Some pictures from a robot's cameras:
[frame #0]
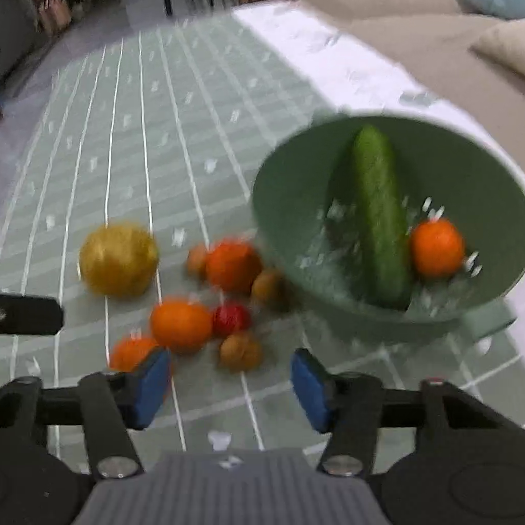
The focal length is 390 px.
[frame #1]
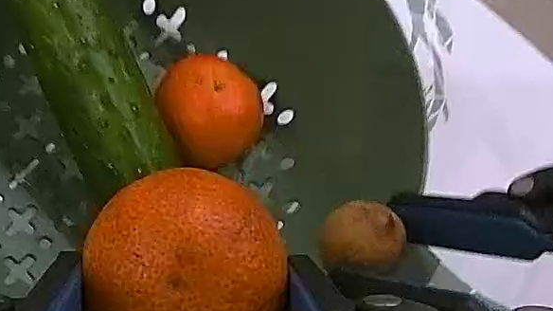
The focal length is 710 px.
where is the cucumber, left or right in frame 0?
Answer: Right.
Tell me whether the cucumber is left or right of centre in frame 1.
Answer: Left.
